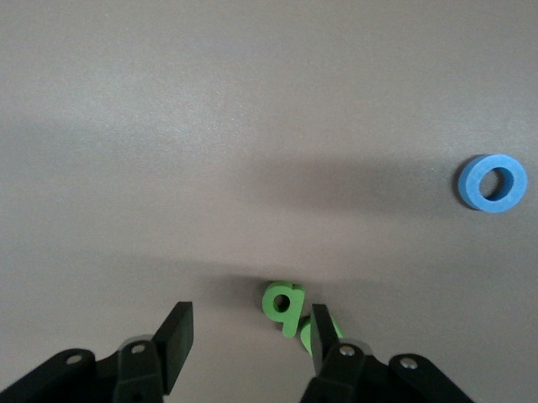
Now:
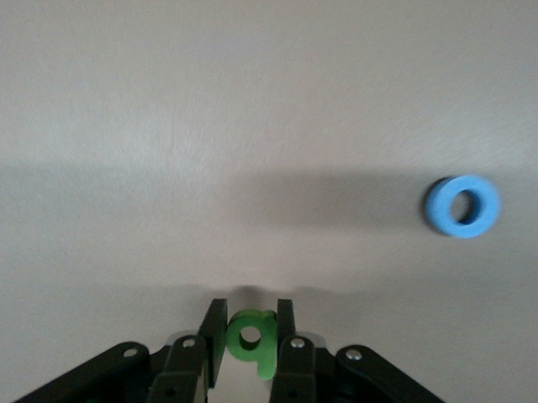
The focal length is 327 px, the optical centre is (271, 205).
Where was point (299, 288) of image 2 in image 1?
[334, 251]
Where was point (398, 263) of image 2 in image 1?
[427, 233]
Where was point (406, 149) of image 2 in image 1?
[443, 127]
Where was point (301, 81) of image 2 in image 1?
[349, 59]
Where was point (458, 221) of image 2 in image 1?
[486, 197]
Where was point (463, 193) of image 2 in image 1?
[494, 171]
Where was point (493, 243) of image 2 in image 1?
[517, 220]
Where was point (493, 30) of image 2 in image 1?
out of view
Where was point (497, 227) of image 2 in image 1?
[522, 204]
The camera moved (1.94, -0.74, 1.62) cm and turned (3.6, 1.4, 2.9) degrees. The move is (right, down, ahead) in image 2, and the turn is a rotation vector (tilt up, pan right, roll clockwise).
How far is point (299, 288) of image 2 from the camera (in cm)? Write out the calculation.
Same point in image 1: (334, 251)
Lens distortion: small
With the camera's turn undone = (334, 251) rotated by (-3.6, -1.4, -2.9) degrees = (329, 269)
Shift in x = 329 - 299 = 30 px
Pixels from centre = 329 - 271 = 58 px
Depth = (focal length * move right - pixels from centre * move ahead) / shift = (327 * 1.94 - 58 * 1.62) / 30 = (634.38 - 93.96) / 30 = 540.42 / 30 = 18.0 cm
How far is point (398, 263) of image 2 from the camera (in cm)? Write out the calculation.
Same point in image 1: (427, 233)
Lens distortion: small
With the camera's turn undone = (427, 233) rotated by (-3.6, -1.4, -2.9) degrees = (420, 246)
Shift in x = 420 - 398 = 22 px
Pixels from centre = 420 - 271 = 149 px
Depth = (focal length * move right - pixels from centre * move ahead) / shift = (327 * 1.94 - 149 * 1.62) / 22 = (634.38 - 241.38) / 22 = 393 / 22 = 17.9 cm
